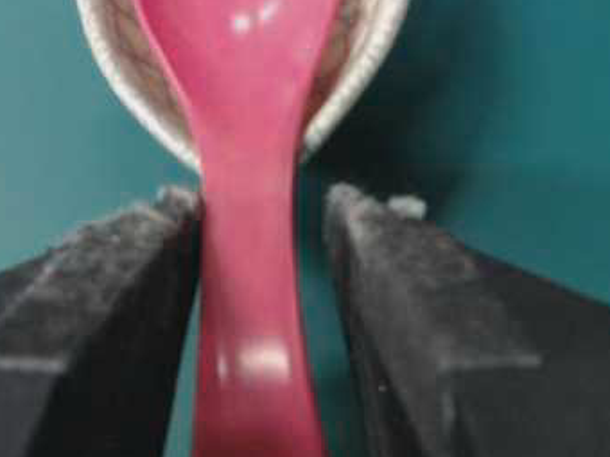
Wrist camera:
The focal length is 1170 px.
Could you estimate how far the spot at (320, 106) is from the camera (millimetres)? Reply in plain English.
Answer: From the viewpoint of this photo, the spot at (320, 106) is 192 millimetres away.
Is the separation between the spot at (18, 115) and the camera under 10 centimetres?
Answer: No.
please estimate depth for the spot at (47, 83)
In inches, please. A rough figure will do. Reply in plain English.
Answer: The z-distance from the camera to the spot at (47, 83) is 9 inches.
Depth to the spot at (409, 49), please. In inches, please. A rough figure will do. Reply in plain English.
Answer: The spot at (409, 49) has a depth from the camera of 9 inches.
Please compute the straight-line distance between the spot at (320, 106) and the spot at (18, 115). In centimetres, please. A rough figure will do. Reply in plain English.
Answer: Measured in 3D, the distance from the spot at (320, 106) to the spot at (18, 115) is 6 centimetres.
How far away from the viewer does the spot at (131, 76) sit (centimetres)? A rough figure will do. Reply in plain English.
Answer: The distance between the lens and the spot at (131, 76) is 20 centimetres.
